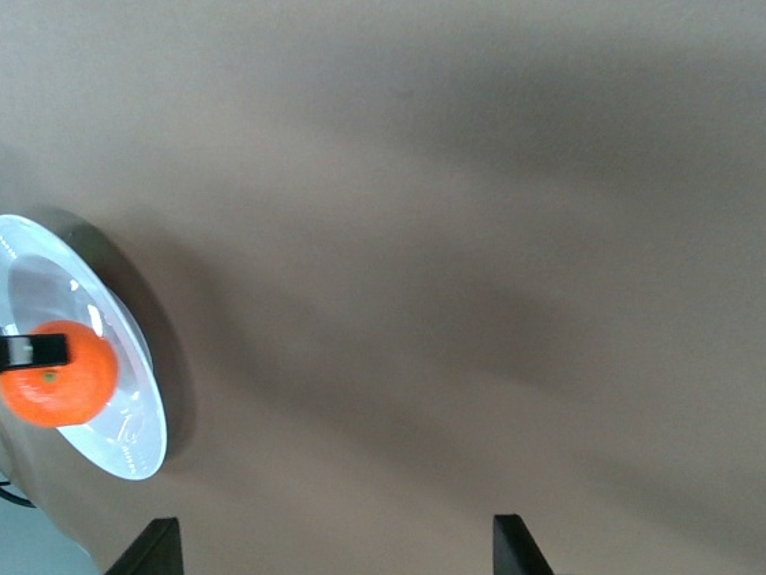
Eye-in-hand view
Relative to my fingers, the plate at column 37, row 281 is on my left.
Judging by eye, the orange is 35.6 centimeters from the camera.
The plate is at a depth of 40.6 centimeters.
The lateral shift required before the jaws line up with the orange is 19.9 centimeters left.
